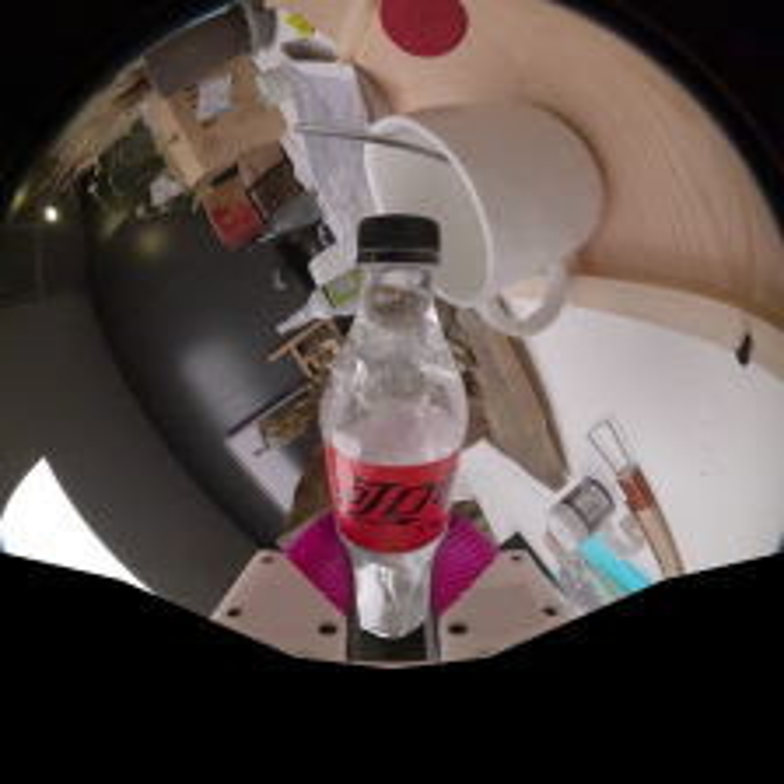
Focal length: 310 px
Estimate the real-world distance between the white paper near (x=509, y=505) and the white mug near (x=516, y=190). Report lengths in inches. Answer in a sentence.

Taking depth into account, the white paper near (x=509, y=505) and the white mug near (x=516, y=190) are 30.2 inches apart.

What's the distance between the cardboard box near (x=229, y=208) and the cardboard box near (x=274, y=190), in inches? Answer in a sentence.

The vector from the cardboard box near (x=229, y=208) to the cardboard box near (x=274, y=190) has a length of 12.1 inches.

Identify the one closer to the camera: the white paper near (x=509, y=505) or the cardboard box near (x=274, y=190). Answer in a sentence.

Depth-wise, of the white paper near (x=509, y=505) and the cardboard box near (x=274, y=190), the nearer is the white paper.

